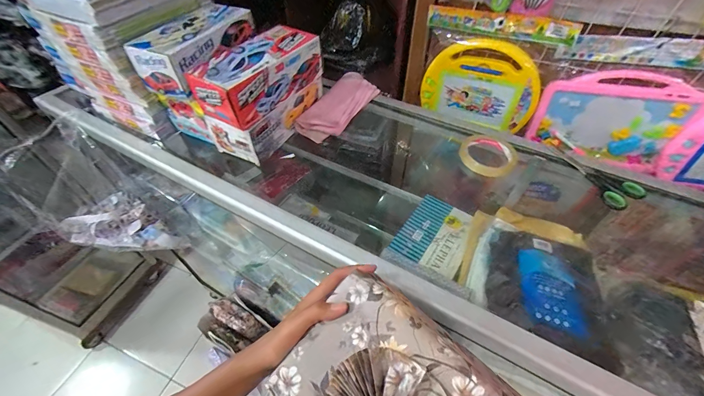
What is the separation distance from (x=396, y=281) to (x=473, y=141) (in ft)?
1.005

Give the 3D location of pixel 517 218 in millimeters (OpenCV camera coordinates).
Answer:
(354, 44, 632)

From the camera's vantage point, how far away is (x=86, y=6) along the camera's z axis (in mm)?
359

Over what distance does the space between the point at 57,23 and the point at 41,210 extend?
38.9 centimetres

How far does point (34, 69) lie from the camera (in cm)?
103.4

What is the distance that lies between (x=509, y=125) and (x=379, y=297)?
0.680 m

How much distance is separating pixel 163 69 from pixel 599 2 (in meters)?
0.779

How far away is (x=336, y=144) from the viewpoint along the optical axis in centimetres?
109.5

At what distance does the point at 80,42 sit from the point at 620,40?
3.038ft

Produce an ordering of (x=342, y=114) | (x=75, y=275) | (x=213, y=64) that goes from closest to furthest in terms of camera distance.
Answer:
(x=213, y=64)
(x=342, y=114)
(x=75, y=275)

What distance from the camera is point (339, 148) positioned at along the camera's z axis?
1104mm

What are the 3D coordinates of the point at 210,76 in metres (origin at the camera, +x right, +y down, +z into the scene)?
(-0.198, -0.170, 0.414)

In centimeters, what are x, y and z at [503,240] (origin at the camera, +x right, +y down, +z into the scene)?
(29.3, 8.3, 57.5)

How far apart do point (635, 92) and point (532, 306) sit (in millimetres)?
532

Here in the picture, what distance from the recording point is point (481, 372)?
0.778 ft

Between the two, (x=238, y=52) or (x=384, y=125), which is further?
(x=384, y=125)

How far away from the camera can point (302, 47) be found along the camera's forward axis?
48.7cm

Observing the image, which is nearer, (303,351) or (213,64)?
(303,351)

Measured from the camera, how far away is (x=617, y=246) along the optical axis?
90.0cm

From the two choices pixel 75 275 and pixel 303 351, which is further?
pixel 75 275

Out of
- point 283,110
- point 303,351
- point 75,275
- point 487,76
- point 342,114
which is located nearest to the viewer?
point 303,351

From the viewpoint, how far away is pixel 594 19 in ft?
1.953

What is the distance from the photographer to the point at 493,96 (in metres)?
0.747
